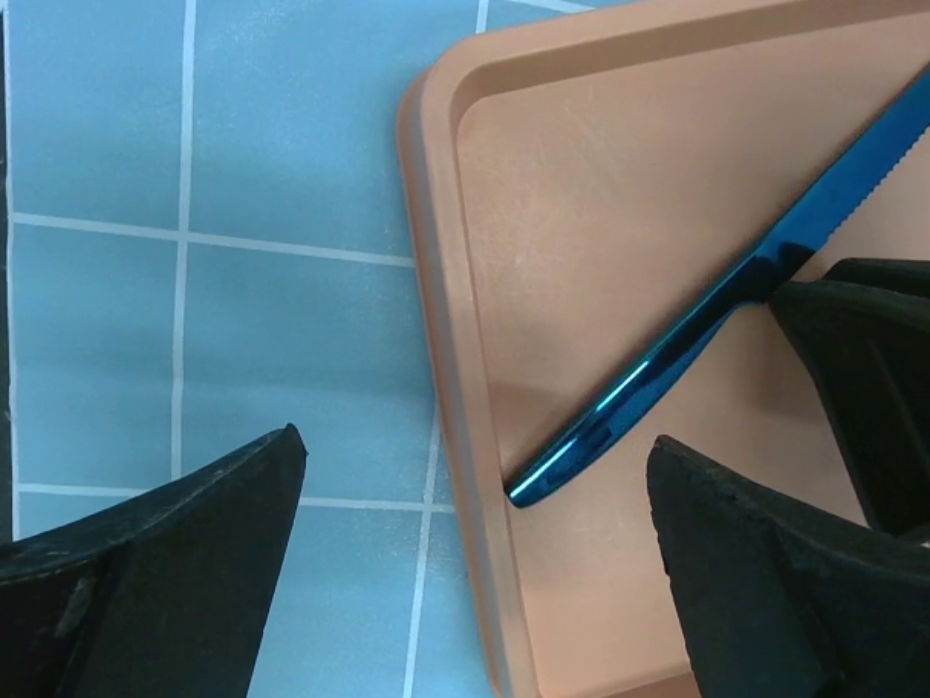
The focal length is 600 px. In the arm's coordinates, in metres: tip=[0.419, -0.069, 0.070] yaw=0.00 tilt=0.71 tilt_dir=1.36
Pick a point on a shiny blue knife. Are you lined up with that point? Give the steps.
Shiny blue knife: at (851, 176)
Where the gripper would land if lowered straight down: (462, 431)
Gap right in the image ≈ 0.126 m
Gap up in the image ≈ 0.073 m
Image right, in the arm's axes = (cos(yaw), sin(yaw)) = (cos(0.00), sin(0.00)) = (1.000, 0.000)
Image up, in the arm's axes = (-sin(yaw), cos(yaw)) = (0.000, 1.000)
Move = gap right × image right + gap up × image up = 0.126 × (1.000, 0.000) + 0.073 × (0.000, 1.000) = (0.126, 0.073) m
New position = tip + move = (0.419, -0.069) + (0.126, 0.073) = (0.545, 0.004) m
Distance to move = √(0.126² + 0.073²) = 0.146 m
Lined up (within 0.02 m)? 0.146 ≥ 0.02, so no
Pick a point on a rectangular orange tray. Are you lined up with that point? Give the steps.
Rectangular orange tray: at (592, 156)
Where the gripper would land if lowered straight down: (462, 431)
Gap right in the image ≈ 0.042 m
Gap up in the image ≈ 0.076 m
Image right, in the arm's axes = (cos(yaw), sin(yaw)) = (cos(0.00), sin(0.00)) = (1.000, 0.000)
Image up, in the arm's axes = (-sin(yaw), cos(yaw)) = (0.000, 1.000)
Move = gap right × image right + gap up × image up = 0.042 × (1.000, 0.000) + 0.076 × (0.000, 1.000) = (0.042, 0.076) m
New position = tip + move = (0.419, -0.069) + (0.042, 0.076) = (0.461, 0.007) m
Distance to move = √(0.042² + 0.076²) = 0.087 m
Lined up (within 0.02 m)? 0.087 ≥ 0.02, so no
